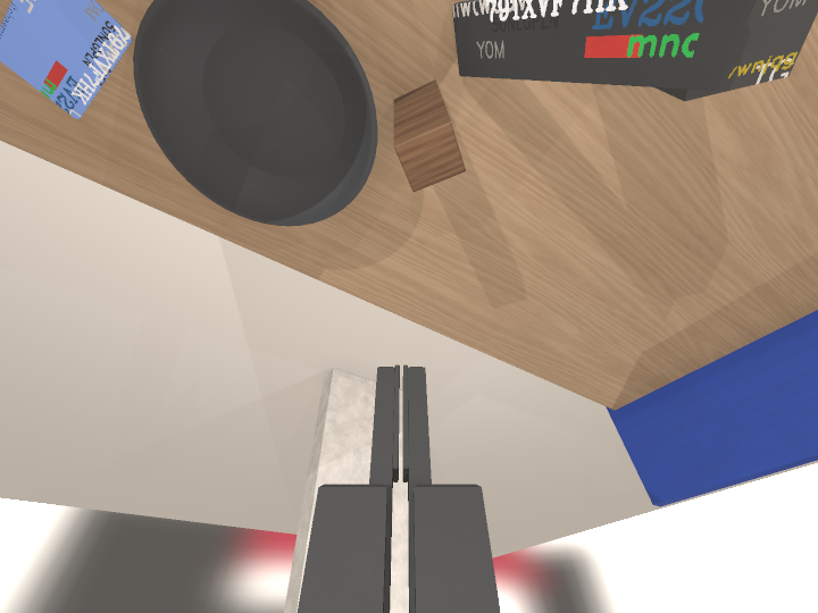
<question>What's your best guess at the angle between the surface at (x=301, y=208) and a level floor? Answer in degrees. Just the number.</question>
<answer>62</answer>
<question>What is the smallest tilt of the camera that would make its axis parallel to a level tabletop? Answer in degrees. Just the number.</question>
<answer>46</answer>
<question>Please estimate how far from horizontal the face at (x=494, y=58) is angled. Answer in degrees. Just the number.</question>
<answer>56</answer>
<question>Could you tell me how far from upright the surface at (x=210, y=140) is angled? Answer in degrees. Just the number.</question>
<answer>51</answer>
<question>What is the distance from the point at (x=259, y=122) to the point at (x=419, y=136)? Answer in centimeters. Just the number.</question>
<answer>15</answer>
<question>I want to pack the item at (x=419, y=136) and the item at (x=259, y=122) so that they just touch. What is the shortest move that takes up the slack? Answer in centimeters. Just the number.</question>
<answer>1</answer>
